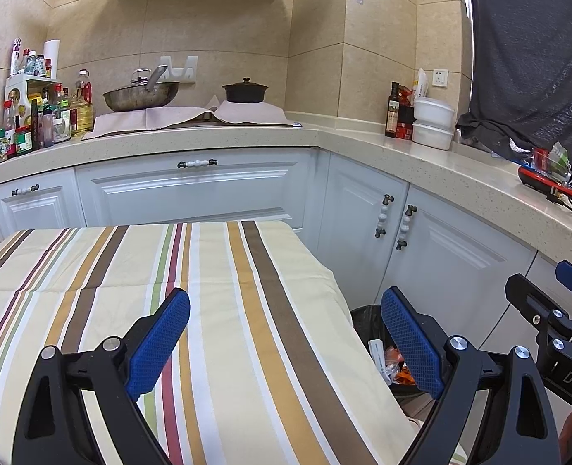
- Can you tell me which is farther away, the striped tablecloth located at <203, 286> or the bin located at <364, 319>? Answer in a sentence.
- Depth comparison of the striped tablecloth located at <203, 286> and the bin located at <364, 319>: the farther is the bin.
- Which one is deeper in the image, point <165, 153> or point <321, 91>? Answer in a sentence.
- For point <321, 91> versus point <165, 153>, the deeper object is point <321, 91>.
- Point <236, 425> is how far from the camera (mm)? A rough figure will do. Answer in a sentence.
- Measured from the camera, point <236, 425> is 180 millimeters away.
- Depth ordering question: point <249, 440> in front of point <247, 177> relative to the camera? (yes/no)
- yes
- Which of these two is further from the camera: point <333, 10>, point <388, 365>? Answer in a sentence.
- Depth comparison of point <333, 10> and point <388, 365>: the farther is point <333, 10>.
